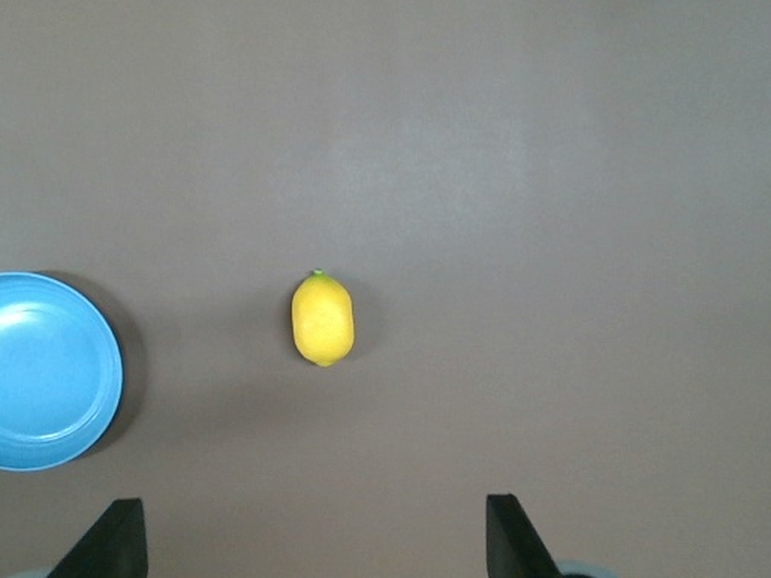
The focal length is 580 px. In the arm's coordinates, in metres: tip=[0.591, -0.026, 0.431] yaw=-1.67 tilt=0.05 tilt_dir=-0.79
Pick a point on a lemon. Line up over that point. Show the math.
Lemon: pixel (324, 327)
Going straight down, the gripper lands at: (328, 325)
Error right in the picture ≈ -0.004 m
Error up in the picture ≈ -0.001 m
Picture right, in the arm's axes = (cos(yaw), sin(yaw)) = (cos(-1.67), sin(-1.67)) = (-0.099, -0.995)
Picture up, in the arm's axes = (-sin(yaw), cos(yaw)) = (0.995, -0.099)
Move = error right × picture right + error up × picture up = -0.004 × (-0.099, -0.995) + (-0.001) × (0.995, -0.099) = (-0.001, 0.004) m
New position = tip + move = (0.591, -0.026) + (-0.001, 0.004) = (0.590, -0.022) m
Distance to move = √((-0.001)² + 0.004²) = 0.004 m
Lined up already (within 0.02 m)? 0.004 < 0.02, so yes
